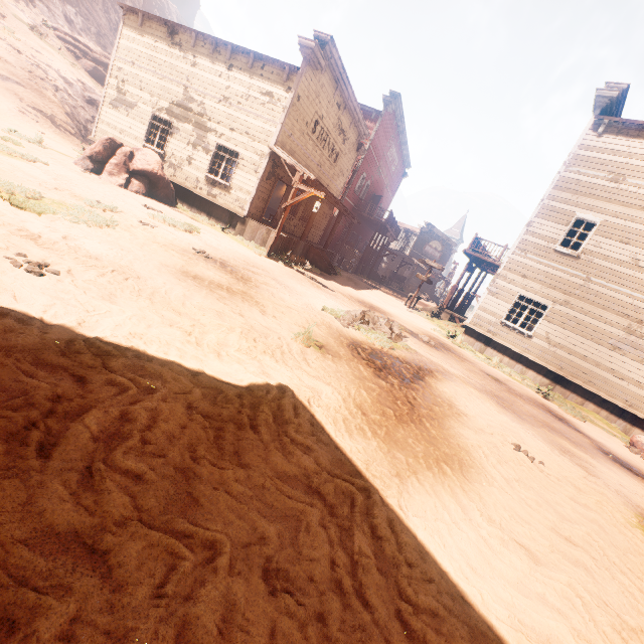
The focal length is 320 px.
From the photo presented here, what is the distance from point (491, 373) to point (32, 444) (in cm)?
1270

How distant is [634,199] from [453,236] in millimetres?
60342

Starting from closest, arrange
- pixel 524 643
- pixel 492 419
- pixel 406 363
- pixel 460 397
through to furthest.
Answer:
pixel 524 643, pixel 492 419, pixel 460 397, pixel 406 363

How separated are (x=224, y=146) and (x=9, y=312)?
1417cm

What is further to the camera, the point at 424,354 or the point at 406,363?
the point at 424,354

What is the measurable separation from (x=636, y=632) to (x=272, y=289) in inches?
298

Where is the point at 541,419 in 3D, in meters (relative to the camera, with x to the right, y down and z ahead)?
(5.89, 2.60, 8.63)

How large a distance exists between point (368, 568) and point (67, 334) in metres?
3.00

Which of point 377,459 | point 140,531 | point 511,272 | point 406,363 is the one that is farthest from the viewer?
point 511,272

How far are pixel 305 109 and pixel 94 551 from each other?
16.8m

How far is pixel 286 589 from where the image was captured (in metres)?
1.71

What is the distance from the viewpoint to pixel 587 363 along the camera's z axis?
44.3 feet

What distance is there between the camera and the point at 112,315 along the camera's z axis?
345 cm

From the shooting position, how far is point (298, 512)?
219 centimetres

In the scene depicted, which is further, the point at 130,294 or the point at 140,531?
the point at 130,294

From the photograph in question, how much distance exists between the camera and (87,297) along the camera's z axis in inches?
138

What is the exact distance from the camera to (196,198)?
1530cm

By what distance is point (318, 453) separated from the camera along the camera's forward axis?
2877 millimetres

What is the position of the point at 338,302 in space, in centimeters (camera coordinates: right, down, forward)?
(57, -67, 1097)

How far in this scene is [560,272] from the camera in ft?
46.6

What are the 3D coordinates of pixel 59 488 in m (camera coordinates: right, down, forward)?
(-1.34, 0.85, 1.64)

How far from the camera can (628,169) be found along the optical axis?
13.1 m

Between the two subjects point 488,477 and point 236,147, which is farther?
point 236,147
